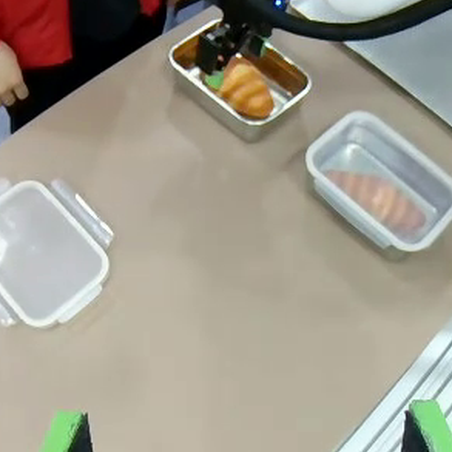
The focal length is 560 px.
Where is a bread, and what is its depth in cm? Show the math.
Pixel: (391, 207)
Endpoints: (350, 173), (417, 229)
Size in the image = √((417 - 350)² + (229 - 173)²) = 87 px
Real size ≈ 11.8 cm
Depth = focal length · real size / size in the image = 560 · 11.8 / 87 = 76.0 cm
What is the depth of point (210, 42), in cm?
64.4
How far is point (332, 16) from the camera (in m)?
0.871
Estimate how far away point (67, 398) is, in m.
0.606
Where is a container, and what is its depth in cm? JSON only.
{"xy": [360, 145], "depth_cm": 75.8}
